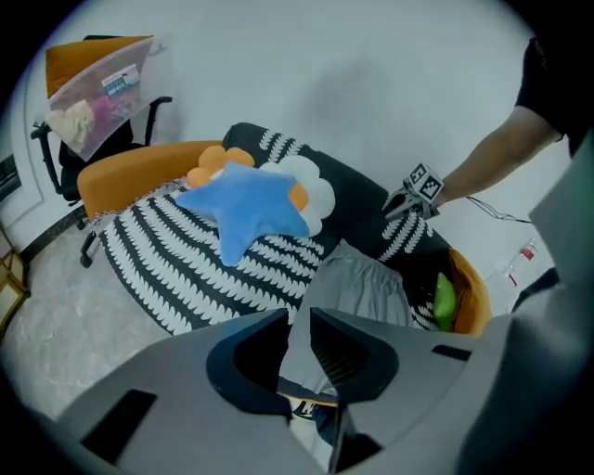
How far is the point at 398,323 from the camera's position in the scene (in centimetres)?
36.0

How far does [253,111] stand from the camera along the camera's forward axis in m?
0.537

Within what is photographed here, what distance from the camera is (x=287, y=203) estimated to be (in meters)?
0.394

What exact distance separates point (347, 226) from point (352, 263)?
0.163 metres

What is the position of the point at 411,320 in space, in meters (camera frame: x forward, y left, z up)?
(0.380, -0.413, -0.298)

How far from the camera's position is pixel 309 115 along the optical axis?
0.496 meters

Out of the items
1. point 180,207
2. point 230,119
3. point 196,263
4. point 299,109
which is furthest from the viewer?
point 230,119

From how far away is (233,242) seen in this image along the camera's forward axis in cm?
31.3

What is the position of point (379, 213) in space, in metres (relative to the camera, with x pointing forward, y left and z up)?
(0.553, -0.354, 0.106)

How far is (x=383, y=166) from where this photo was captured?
1.703 ft

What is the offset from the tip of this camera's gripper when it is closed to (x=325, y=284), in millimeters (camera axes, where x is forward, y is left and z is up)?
(280, -73, -80)

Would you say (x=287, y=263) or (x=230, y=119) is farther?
(x=230, y=119)

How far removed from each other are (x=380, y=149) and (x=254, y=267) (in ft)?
2.175

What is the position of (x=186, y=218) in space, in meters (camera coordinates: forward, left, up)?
(0.352, 0.330, 0.059)

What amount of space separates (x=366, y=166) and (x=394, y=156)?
0.136 meters

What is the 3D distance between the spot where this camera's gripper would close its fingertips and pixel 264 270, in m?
0.248

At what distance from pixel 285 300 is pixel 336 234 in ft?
1.331

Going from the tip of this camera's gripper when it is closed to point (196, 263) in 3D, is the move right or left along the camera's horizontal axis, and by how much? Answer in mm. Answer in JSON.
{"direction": "left", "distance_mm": 236}

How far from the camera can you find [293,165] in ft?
1.635

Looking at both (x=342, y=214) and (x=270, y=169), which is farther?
(x=342, y=214)

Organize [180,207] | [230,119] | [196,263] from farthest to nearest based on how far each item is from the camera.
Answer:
[230,119], [180,207], [196,263]

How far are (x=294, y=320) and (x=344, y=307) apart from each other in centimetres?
16.3

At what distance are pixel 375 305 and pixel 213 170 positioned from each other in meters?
0.775

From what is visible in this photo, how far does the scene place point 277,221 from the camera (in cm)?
37.1

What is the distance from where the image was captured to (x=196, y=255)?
0.285 m

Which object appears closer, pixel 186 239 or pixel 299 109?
pixel 186 239

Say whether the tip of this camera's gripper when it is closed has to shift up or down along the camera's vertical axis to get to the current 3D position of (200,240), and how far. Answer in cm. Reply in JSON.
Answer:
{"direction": "up", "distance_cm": 4.7}
